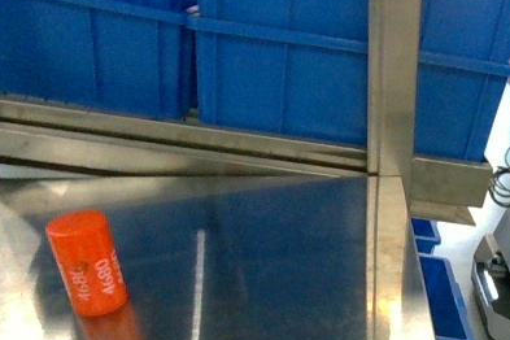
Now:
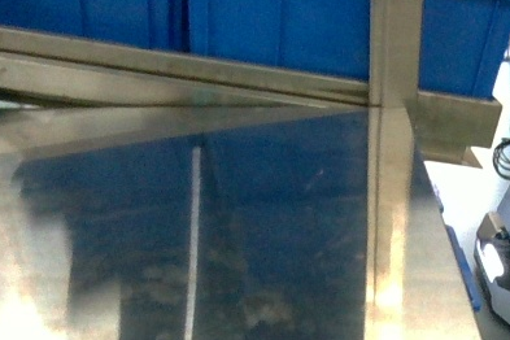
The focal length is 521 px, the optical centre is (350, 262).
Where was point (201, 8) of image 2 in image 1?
[210, 82]
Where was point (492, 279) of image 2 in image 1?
[488, 303]
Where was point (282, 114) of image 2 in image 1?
[286, 186]
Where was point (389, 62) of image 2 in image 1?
[386, 137]
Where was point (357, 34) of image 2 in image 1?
[356, 104]
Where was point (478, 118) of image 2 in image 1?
[470, 181]
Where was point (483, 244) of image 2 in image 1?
[479, 268]
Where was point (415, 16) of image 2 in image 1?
[410, 97]
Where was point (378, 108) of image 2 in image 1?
[375, 176]
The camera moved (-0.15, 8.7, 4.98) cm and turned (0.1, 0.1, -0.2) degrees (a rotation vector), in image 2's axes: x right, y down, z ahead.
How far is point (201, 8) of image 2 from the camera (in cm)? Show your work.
In image 1: (210, 82)
Lens distortion: small
Without the rotation = (210, 82) rotated by (-0.1, -0.1, 0.2) degrees = (210, 82)
Disparity in y = 82 − 8 = 74 px
Pixels from centre = 82 − 262 = -180 px
Depth = (focal length × move down − pixels from centre × move ahead) / disparity = (521 × 8.7 − (-180) × 4.98) / 74 = (4532.7 − (-896.4)) / 74 = 5429.1 / 74 = 73.4 cm
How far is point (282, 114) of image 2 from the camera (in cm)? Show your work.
In image 1: (286, 186)
Lens distortion: small
Without the rotation = (286, 186) rotated by (-0.1, -0.1, 0.2) degrees = (285, 187)
Disparity in y = 187 − 114 = 73 px
Pixels from centre = 187 − 262 = -75 px
Depth = (focal length × move down − pixels from centre × move ahead) / disparity = (521 × 8.7 − (-75) × 4.98) / 73 = (4532.7 − (-373.5)) / 73 = 4906.2 / 73 = 67.2 cm
